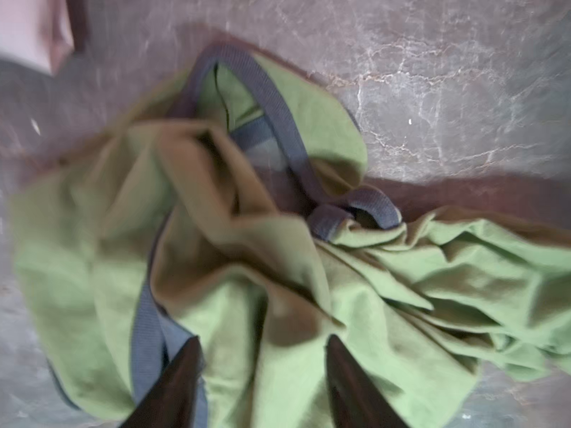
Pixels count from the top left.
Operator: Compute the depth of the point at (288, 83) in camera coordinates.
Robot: 0.150 metres
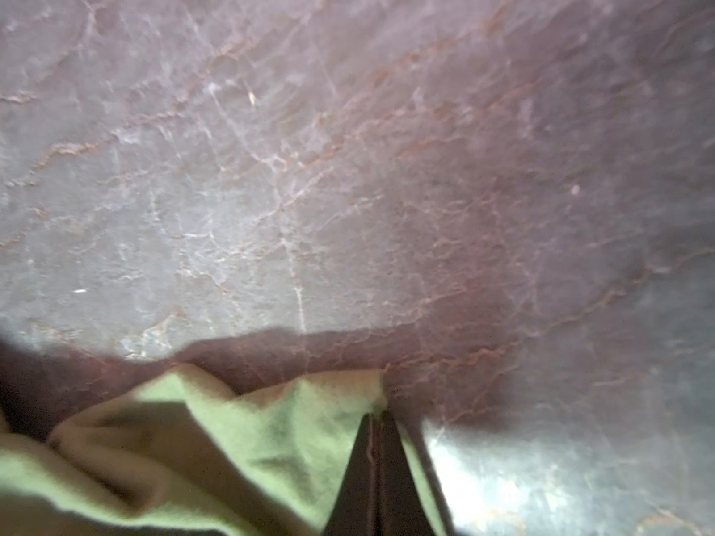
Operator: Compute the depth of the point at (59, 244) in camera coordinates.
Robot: 0.142 metres
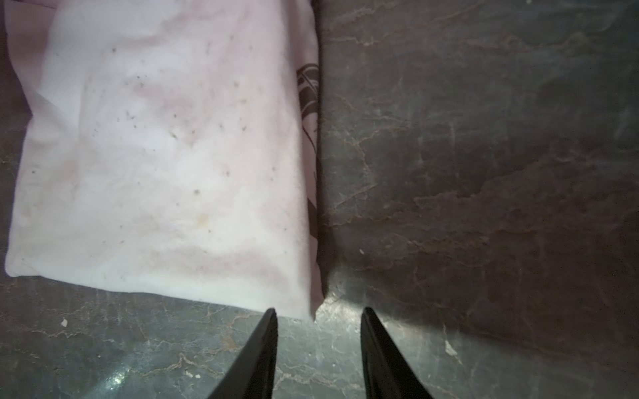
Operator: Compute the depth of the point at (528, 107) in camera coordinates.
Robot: 0.103 metres
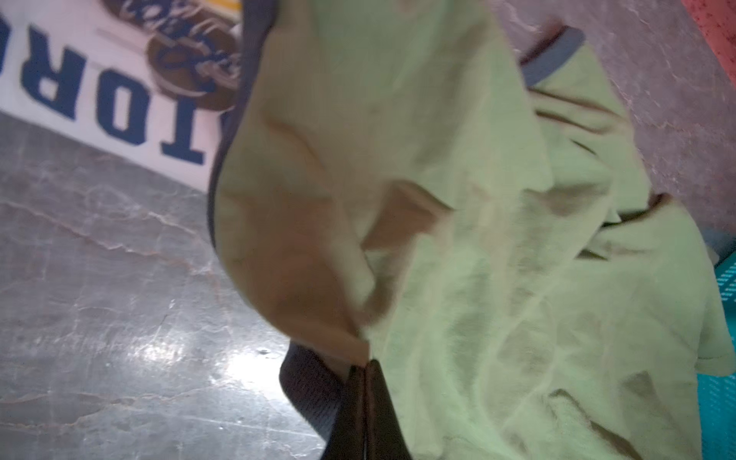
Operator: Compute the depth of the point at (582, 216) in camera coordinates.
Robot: 0.191 metres
